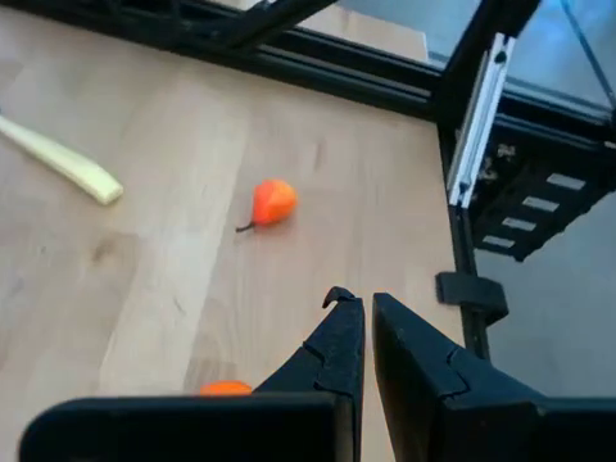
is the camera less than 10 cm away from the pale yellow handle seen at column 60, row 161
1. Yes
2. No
2
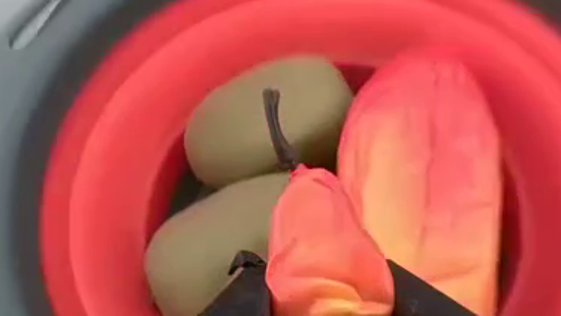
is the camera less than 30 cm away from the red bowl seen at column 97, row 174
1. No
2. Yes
2
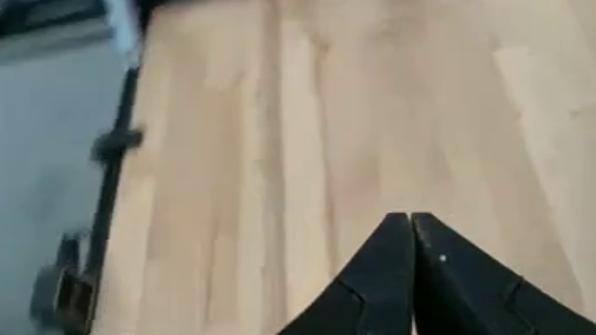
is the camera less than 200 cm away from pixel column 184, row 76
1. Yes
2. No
1
